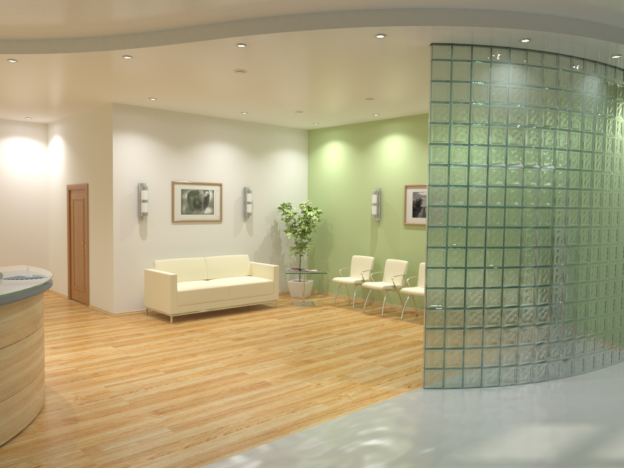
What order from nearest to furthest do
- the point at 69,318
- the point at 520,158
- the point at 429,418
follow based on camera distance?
the point at 429,418, the point at 520,158, the point at 69,318

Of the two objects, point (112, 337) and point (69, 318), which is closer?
point (112, 337)

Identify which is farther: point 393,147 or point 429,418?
point 393,147

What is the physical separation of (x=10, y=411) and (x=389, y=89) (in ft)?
18.4

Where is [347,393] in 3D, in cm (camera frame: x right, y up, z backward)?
(33, -153, -516)

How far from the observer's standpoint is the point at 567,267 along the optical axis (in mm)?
5661

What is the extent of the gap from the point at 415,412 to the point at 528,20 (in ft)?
11.7

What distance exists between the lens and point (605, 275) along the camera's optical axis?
604 centimetres

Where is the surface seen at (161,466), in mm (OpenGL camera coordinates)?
(-1026, -1588, -3692)

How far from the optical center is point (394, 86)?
7028 millimetres

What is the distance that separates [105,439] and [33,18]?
3827 millimetres

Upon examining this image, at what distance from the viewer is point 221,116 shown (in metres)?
9.59

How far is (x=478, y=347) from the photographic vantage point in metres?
5.36

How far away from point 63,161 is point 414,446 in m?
8.66

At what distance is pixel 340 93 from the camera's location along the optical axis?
749cm

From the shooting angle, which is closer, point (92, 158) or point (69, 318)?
point (69, 318)

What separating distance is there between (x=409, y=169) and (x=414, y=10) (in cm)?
477

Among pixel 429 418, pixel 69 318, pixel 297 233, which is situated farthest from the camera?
pixel 297 233

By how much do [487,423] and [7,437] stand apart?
375 cm

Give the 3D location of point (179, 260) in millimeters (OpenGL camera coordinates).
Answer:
(-2190, -438, -8928)

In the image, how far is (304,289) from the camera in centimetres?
985

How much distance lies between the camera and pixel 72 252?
9907 millimetres

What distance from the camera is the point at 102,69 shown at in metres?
6.33
